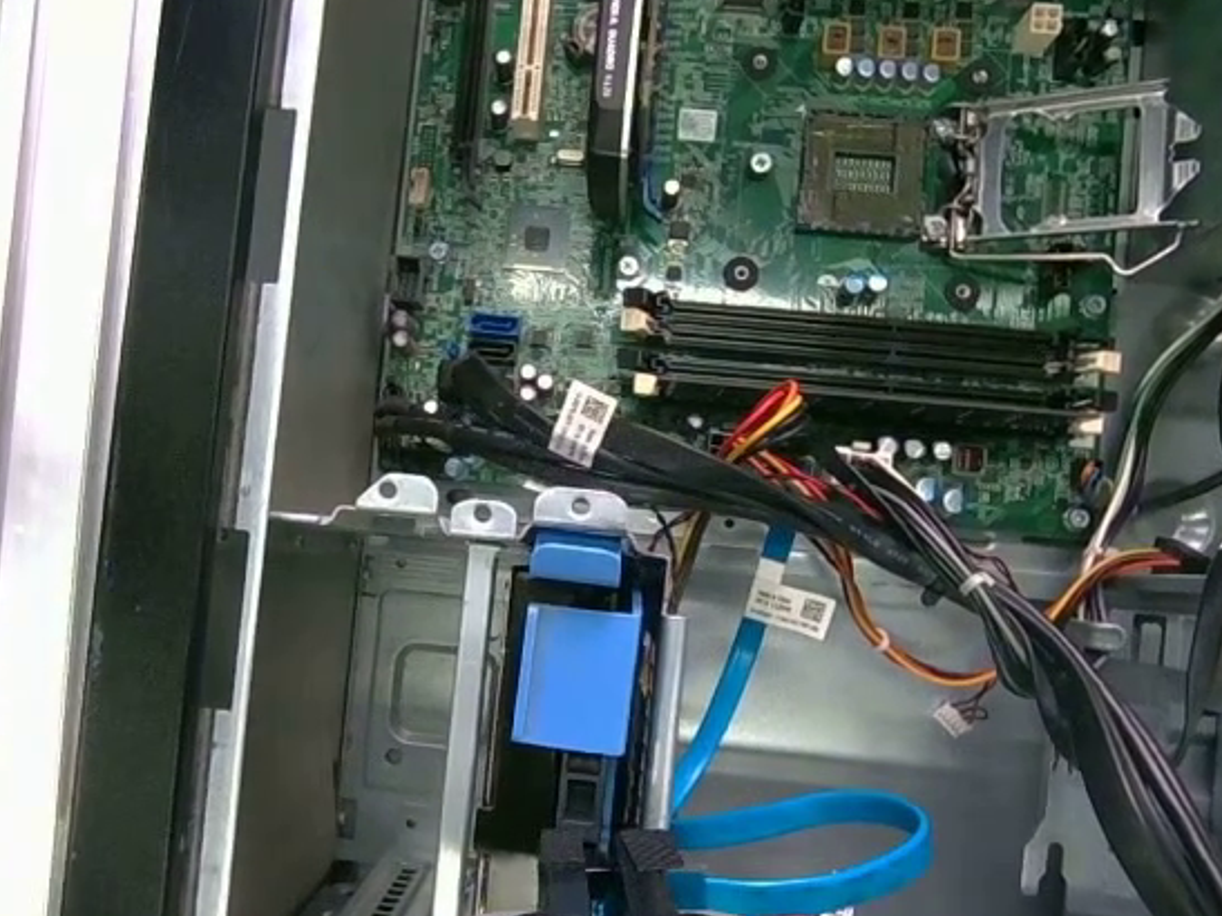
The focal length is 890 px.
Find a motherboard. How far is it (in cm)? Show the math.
Location: (680, 195)
Edges: (403, 203), (1111, 264)
Apparent span = sqrt((1111 - 403)^2 + (264 - 203)^2) = 711 px
Real span: about 24.3 cm
Distance from the camera = focal length * real span / apparent span = 890 * 24.3 / 711 = 30.4 cm
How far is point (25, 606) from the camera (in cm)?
33.9
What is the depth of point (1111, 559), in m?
0.273
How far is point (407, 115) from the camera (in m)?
0.315
